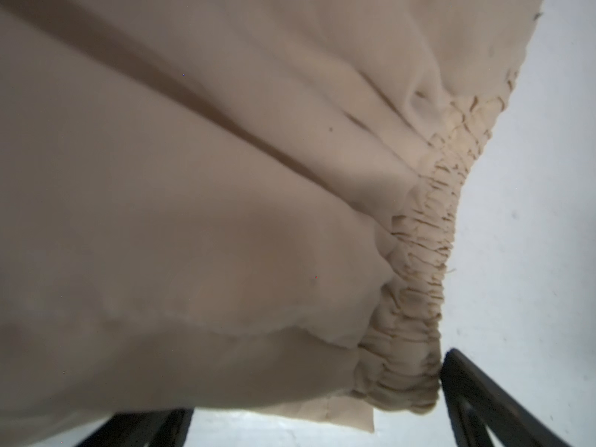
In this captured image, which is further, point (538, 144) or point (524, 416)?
point (538, 144)

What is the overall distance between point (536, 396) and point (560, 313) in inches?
2.09

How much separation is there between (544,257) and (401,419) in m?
0.131

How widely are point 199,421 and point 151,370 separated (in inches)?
1.91

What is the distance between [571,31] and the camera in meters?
0.147

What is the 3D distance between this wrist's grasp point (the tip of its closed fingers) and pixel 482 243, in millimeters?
114

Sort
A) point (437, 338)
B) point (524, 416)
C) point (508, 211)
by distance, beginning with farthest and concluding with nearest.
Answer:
point (508, 211)
point (437, 338)
point (524, 416)

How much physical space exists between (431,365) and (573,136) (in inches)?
7.04

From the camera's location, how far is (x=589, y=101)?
15.4cm

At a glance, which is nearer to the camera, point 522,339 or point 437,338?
point 437,338

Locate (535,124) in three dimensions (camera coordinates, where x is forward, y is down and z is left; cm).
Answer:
(14.2, -5.7, -14.8)

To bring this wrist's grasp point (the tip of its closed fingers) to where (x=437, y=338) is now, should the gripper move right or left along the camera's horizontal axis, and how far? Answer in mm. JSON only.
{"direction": "right", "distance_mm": 48}

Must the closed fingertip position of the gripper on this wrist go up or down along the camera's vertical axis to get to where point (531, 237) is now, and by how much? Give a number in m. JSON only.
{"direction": "up", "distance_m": 0.041}

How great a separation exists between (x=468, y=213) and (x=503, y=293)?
0.054m

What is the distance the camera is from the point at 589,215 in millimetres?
158

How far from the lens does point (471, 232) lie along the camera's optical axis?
0.134 metres

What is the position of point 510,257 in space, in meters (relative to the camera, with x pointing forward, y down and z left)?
(0.142, 0.019, -0.129)

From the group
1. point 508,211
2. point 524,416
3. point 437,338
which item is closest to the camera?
point 524,416

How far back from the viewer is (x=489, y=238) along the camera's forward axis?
0.451 feet

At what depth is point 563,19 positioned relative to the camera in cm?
14.4

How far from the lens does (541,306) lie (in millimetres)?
151

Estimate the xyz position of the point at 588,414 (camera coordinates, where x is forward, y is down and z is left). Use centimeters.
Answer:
(16.8, 13.0, -21.2)

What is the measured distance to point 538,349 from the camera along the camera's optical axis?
15.2cm

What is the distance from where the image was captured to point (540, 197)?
14.6 centimetres

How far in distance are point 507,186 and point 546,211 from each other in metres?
0.039

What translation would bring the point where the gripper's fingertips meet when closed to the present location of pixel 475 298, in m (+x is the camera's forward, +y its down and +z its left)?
(0.042, -0.008, -0.095)

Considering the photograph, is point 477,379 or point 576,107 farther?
point 576,107
